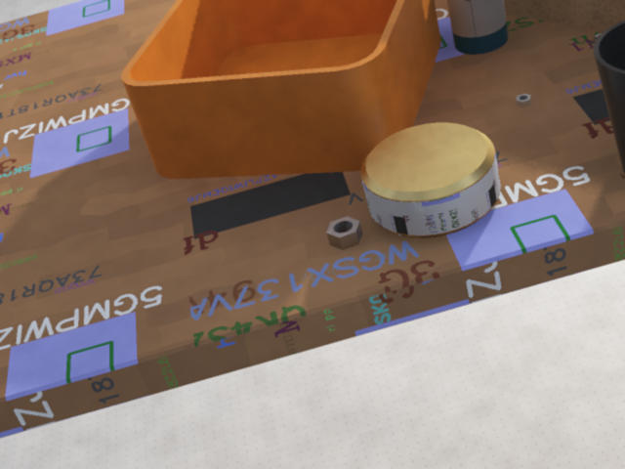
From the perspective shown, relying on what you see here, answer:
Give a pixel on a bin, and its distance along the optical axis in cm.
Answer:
(279,104), 72.6 cm

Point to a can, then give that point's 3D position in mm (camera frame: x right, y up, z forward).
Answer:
[431,180], at (72, 33, 652)

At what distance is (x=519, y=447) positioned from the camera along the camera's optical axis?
131.8 cm

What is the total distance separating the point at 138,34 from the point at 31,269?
0.356 m

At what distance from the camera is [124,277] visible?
2.315ft

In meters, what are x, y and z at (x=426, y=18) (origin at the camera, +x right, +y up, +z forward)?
(0.087, 0.165, 0.821)

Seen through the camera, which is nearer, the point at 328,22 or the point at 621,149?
the point at 621,149

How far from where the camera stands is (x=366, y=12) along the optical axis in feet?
2.923

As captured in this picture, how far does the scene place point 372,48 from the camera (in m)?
0.882

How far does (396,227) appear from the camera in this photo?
2.183 ft

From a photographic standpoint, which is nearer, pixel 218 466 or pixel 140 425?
pixel 218 466

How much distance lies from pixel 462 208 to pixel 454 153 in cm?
3.9

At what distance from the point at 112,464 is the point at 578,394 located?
622 mm

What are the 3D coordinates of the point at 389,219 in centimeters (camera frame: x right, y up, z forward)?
(4.7, 0.9, 66.6)

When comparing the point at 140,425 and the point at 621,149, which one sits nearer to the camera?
the point at 621,149

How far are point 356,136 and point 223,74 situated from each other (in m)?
0.218

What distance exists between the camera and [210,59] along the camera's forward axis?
2.957ft

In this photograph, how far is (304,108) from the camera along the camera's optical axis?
28.50 inches

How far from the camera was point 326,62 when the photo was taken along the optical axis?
88.1 cm
